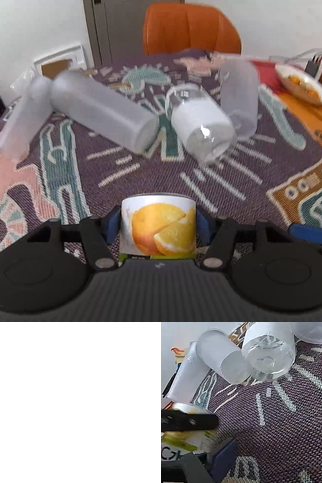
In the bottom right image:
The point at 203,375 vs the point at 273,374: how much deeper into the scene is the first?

About 251 mm further away.

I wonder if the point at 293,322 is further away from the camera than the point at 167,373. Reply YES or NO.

NO.

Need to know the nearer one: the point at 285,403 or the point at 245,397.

Should be the point at 285,403.

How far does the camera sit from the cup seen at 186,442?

Its depth is about 220 mm.

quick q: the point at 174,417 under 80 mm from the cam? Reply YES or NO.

NO.

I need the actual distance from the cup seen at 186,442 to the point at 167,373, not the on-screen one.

roughly 2248 mm

